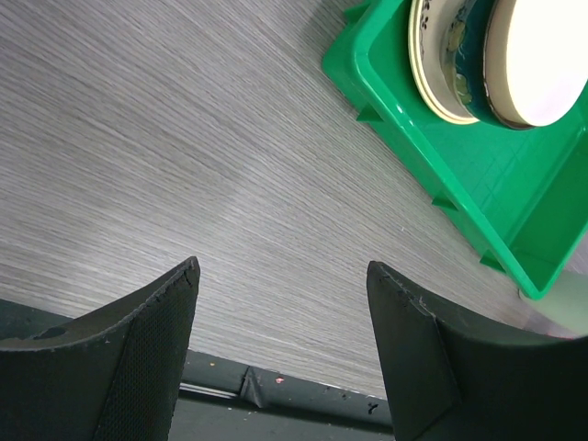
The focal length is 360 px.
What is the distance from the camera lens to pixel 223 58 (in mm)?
230

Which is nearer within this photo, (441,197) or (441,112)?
(441,112)

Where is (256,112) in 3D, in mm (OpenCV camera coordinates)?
(-26, -76, 251)

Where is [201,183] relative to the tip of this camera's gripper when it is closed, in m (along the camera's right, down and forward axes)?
(-0.060, -0.045, 0.097)

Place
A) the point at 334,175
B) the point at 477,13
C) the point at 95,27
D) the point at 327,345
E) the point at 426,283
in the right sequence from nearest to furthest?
the point at 95,27 < the point at 477,13 < the point at 334,175 < the point at 327,345 < the point at 426,283

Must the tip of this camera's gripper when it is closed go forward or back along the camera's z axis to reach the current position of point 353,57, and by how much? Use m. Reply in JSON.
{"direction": "forward", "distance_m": 0.057}

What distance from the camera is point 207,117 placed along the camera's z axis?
0.236m

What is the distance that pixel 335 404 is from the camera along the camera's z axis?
40.5cm

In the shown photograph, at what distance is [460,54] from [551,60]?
60 mm

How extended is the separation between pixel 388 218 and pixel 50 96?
27.1cm

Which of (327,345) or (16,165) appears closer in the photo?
(16,165)

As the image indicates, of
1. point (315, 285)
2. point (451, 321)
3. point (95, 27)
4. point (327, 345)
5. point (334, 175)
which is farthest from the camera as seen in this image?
point (327, 345)

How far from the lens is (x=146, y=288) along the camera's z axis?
0.110 metres

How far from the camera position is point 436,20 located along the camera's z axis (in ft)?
0.875

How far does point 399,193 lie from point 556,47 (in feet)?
0.504

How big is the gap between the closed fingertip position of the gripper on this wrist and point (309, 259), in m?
0.161

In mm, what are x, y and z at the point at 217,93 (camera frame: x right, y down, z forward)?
(-51, -84, 234)

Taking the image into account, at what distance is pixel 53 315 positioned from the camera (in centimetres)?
22.7

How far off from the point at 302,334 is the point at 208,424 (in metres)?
0.110

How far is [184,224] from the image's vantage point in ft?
0.819

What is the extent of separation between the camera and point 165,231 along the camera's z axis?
245 millimetres

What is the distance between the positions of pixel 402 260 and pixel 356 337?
0.300ft

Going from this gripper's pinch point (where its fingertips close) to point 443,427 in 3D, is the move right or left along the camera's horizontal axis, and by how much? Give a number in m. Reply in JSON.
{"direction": "right", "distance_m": 0.037}

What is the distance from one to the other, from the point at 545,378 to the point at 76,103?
23.5 cm

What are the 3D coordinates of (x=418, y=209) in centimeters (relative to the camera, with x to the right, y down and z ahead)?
(12.2, -1.3, 35.4)

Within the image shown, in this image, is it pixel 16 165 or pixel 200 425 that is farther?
pixel 200 425

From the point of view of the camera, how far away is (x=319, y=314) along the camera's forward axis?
0.332 meters
